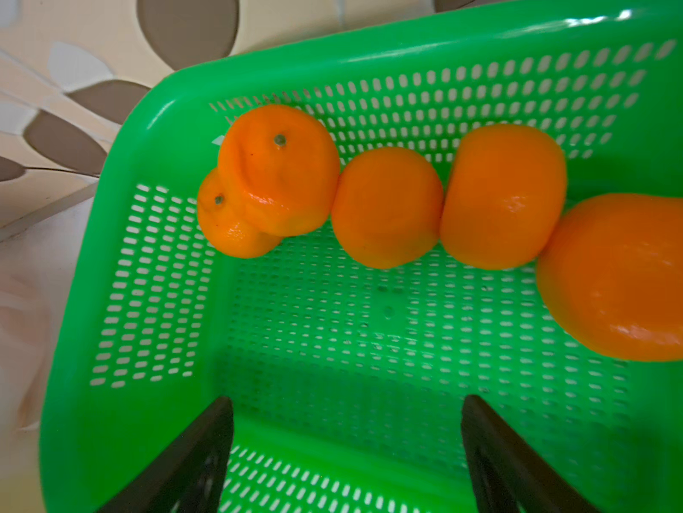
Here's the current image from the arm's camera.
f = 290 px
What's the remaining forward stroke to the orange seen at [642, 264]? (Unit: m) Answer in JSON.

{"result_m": 0.048}

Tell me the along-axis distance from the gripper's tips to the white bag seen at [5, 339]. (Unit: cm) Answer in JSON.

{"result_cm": 16.5}

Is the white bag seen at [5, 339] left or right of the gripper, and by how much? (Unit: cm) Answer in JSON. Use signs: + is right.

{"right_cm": -35.7}

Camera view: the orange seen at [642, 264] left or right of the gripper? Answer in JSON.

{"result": "right"}

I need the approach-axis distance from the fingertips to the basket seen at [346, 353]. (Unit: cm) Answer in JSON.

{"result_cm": 9.9}

